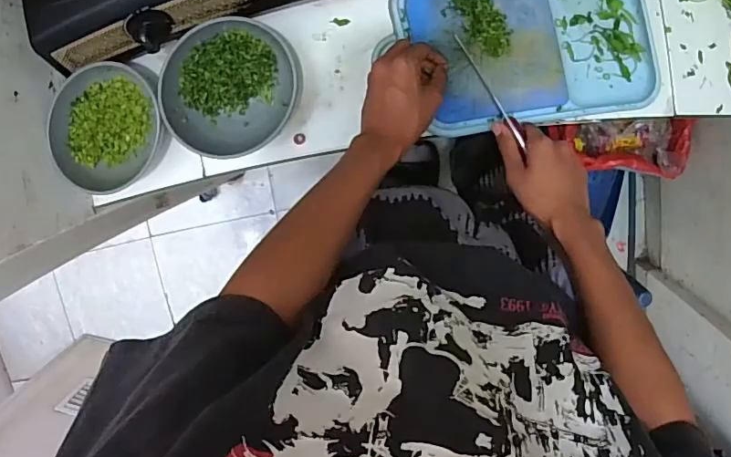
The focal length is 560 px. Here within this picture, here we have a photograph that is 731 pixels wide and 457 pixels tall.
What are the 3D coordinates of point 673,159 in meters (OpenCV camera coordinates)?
(0.674, -0.181, 1.112)

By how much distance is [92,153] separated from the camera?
66.7 cm

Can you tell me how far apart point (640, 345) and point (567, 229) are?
149mm

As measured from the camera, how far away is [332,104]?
0.669 meters

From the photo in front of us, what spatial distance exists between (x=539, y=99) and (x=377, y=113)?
207mm

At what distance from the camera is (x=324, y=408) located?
1.037 feet

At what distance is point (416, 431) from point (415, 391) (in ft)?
0.119

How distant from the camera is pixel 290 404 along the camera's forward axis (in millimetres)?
320

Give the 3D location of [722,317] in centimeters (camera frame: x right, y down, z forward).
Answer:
(75.7, 15.6, 101.2)

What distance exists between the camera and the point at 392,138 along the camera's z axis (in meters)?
0.550

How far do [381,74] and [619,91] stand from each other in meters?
0.303

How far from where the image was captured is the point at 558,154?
0.569 m

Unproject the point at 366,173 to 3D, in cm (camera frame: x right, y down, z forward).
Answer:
(0.1, -5.1, 52.5)

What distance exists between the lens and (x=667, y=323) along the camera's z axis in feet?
4.192

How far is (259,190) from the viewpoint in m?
1.541

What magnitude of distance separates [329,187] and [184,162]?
11.15 inches

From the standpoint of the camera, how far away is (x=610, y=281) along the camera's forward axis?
1.564ft
